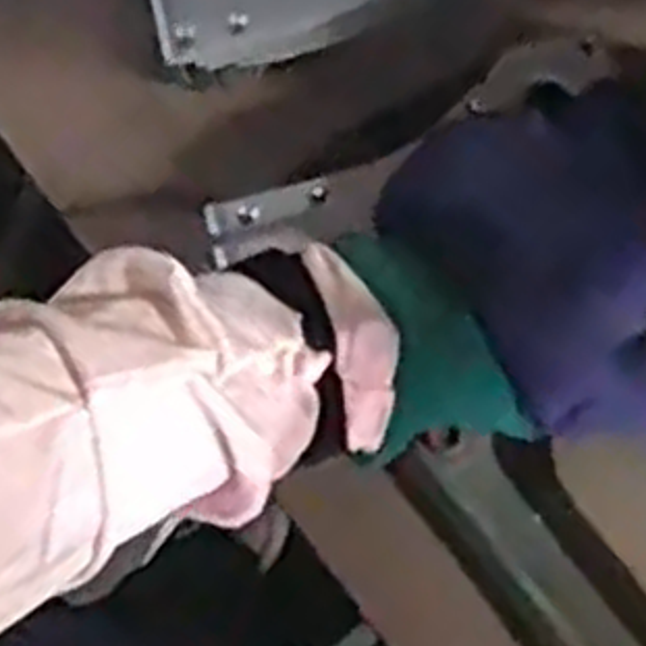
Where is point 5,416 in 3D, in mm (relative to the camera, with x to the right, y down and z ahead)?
(-84, 24, 380)

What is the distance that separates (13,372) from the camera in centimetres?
38.8

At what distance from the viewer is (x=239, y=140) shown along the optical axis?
623 mm

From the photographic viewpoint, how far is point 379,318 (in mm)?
416

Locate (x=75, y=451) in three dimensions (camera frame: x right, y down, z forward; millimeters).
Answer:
(-66, 34, 387)

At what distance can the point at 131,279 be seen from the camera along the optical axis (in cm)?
42.7

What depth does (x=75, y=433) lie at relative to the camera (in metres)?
0.387

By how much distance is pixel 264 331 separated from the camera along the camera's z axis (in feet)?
1.373

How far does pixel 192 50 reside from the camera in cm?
56.4

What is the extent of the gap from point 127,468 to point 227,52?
0.217 metres

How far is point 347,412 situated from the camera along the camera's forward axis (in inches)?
16.80

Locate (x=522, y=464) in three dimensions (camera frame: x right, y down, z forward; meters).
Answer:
(0.076, 0.053, 0.544)

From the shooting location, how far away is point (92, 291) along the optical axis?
43.5 cm
